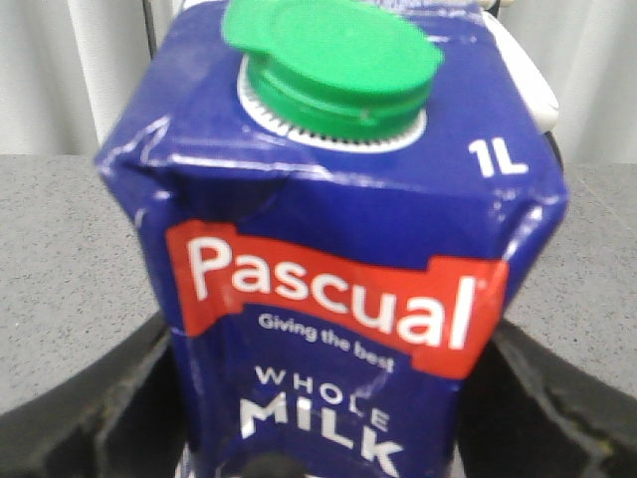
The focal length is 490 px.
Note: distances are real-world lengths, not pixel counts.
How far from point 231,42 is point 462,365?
0.059 m

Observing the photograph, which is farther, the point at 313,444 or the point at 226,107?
the point at 313,444

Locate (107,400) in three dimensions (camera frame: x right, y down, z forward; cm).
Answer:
(-3.0, 2.6, 7.0)

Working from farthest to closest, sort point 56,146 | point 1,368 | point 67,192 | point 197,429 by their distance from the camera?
point 56,146, point 67,192, point 1,368, point 197,429

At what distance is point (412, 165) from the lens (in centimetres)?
6.3

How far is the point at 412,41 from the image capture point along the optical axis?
0.068 meters

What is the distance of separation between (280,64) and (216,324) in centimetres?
4.1

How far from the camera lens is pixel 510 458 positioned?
62 millimetres

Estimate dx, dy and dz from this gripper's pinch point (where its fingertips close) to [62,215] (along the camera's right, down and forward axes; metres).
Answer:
(-0.197, -0.036, 0.263)

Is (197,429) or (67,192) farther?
(67,192)

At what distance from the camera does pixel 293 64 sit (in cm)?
6.2

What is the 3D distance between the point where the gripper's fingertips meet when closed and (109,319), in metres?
0.217

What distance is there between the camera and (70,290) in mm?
312

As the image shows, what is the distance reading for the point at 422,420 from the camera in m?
0.082

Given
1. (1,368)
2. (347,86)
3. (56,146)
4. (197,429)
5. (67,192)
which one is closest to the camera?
(347,86)

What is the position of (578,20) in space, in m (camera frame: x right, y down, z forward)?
(0.237, -0.181, 0.451)

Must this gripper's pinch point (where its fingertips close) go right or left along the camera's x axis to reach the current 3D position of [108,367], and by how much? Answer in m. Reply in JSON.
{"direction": "left", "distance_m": 0.034}

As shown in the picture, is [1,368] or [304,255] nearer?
[304,255]

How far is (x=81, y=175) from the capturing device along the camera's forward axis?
1.419 feet

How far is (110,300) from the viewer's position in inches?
12.07

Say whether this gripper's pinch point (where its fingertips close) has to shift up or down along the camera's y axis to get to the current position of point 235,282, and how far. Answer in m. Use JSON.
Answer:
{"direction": "up", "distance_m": 0.024}

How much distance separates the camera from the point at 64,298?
1.004 feet

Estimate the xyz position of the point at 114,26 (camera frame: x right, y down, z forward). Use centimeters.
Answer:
(-17.5, -16.5, 42.6)

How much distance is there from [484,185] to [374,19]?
0.095ft

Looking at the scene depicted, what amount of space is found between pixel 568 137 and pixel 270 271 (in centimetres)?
52.5

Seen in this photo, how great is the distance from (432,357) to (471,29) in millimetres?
57
